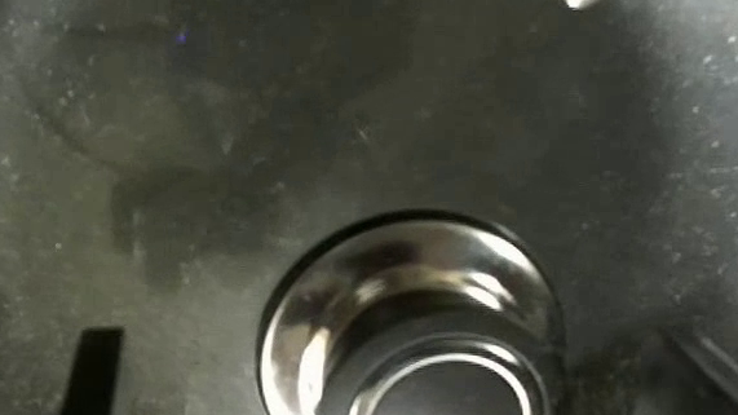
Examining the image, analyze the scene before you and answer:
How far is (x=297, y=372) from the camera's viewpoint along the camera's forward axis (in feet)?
0.60

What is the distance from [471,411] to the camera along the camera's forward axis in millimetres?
169

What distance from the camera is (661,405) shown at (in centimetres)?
16.4

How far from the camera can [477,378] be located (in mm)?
167

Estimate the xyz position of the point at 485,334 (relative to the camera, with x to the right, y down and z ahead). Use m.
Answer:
(0.019, 0.022, 0.167)

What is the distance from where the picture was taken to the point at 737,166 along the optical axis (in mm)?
248

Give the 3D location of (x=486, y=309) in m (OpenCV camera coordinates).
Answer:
(0.020, 0.018, 0.173)

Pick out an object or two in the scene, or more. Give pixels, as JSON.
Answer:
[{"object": "lid", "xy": [208, 106]}]

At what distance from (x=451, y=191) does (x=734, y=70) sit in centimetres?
7.0

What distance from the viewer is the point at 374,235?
0.19 m

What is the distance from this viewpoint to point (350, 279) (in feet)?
0.60

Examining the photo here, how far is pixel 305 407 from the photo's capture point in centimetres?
18.1
